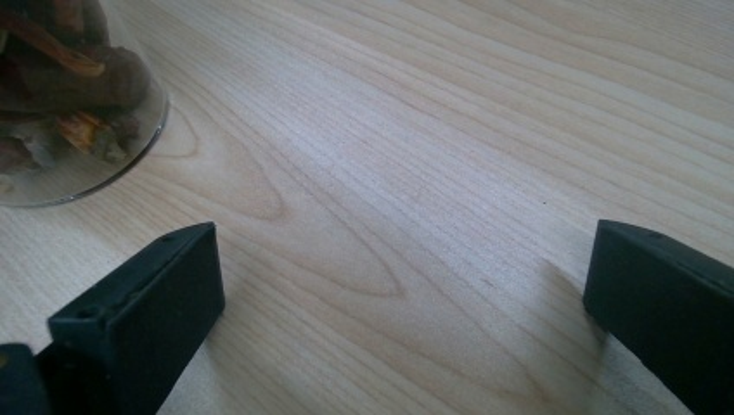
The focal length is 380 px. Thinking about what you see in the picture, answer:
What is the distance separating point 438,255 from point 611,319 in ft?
0.134

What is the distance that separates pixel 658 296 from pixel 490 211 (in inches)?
1.85

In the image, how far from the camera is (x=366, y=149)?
0.384 ft

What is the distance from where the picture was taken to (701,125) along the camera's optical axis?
4.75 inches

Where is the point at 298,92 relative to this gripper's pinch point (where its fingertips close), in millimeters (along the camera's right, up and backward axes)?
(-32, 46, -16)

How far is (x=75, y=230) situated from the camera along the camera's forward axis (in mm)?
105

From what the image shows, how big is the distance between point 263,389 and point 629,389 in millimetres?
85

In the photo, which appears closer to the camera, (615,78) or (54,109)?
(54,109)

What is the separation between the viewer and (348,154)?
0.381ft

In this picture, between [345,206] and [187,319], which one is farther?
[345,206]

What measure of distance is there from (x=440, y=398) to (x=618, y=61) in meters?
0.130

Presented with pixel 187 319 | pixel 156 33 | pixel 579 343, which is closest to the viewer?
pixel 187 319

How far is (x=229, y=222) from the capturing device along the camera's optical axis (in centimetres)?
10.6

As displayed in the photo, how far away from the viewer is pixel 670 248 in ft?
0.221

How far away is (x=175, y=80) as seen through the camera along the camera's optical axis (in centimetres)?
13.1

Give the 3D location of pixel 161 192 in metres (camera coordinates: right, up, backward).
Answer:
(-0.060, 0.004, -0.111)

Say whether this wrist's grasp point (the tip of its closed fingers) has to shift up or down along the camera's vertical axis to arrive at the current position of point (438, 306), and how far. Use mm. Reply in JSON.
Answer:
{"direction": "down", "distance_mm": 19}

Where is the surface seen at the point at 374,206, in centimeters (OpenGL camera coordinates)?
(0.2, 0.0, -10.8)

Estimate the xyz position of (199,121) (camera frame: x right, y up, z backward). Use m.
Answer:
(-0.054, 0.028, -0.123)

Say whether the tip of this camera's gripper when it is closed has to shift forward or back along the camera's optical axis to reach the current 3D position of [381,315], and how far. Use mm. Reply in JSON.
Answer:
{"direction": "back", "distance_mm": 18}

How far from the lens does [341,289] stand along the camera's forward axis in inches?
3.84

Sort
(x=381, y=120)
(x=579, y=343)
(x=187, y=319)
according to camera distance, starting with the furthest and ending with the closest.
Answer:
(x=381, y=120) > (x=579, y=343) > (x=187, y=319)

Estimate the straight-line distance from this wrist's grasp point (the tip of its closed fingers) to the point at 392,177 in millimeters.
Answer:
16

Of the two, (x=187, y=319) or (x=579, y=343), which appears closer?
(x=187, y=319)

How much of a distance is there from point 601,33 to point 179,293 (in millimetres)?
164

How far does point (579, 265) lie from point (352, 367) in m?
0.065

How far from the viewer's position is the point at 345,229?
0.345 feet
